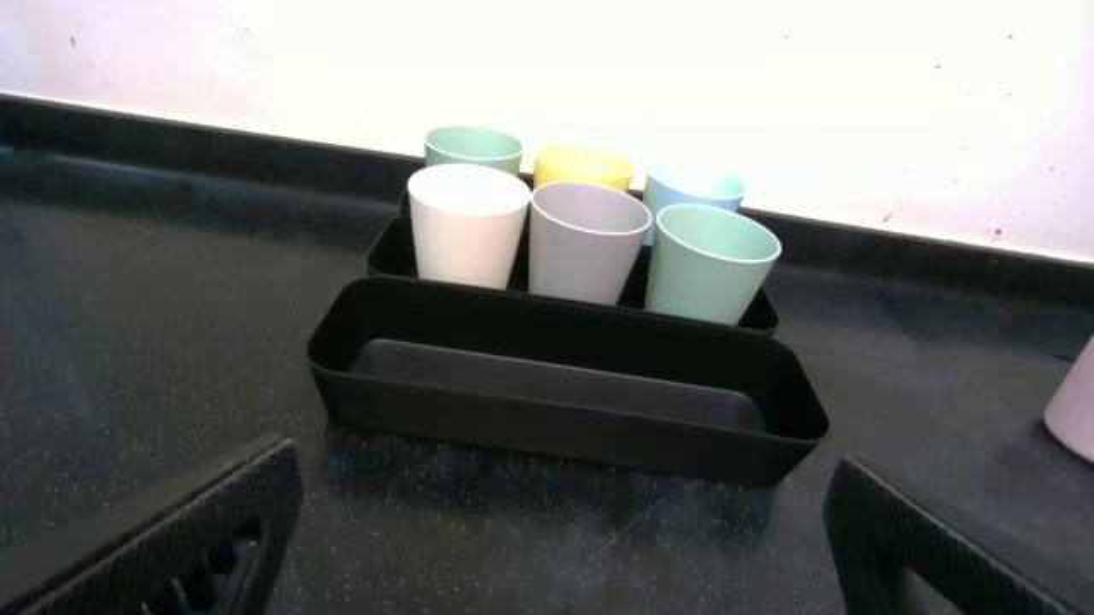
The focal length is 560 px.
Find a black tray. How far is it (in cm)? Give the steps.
Location: (419, 386)
Edge pixels: (310, 342), (826, 417)
Apparent size = sqrt((826 - 310)^2 + (417 - 342)^2) = 521 px
Actual size ≈ 27.0 cm
Depth = focal length * actual size / apparent size = 560 * 27.0 / 521 = 29.0 cm
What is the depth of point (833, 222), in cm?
50.7
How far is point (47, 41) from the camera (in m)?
0.49
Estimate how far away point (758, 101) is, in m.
0.47
